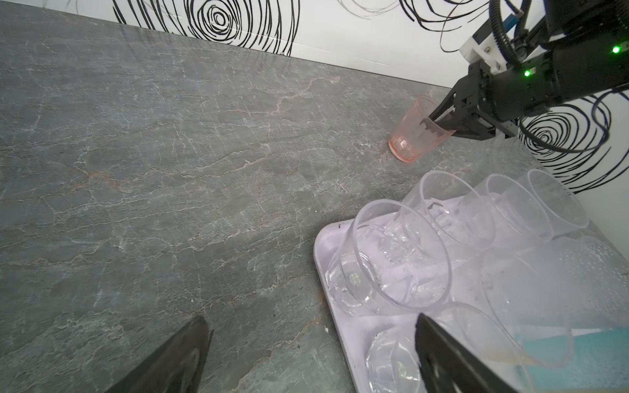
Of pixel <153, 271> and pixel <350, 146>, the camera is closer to pixel <153, 271>.
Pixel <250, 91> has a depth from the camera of 35.9 centimetres.
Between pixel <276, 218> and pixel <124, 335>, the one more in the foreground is pixel <124, 335>.
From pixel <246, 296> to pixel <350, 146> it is 25.7 centimetres.
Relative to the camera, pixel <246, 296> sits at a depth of 20.6 centimetres.
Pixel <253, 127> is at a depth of 32.0 centimetres.
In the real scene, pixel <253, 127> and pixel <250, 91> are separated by 8.0 centimetres, point to point.
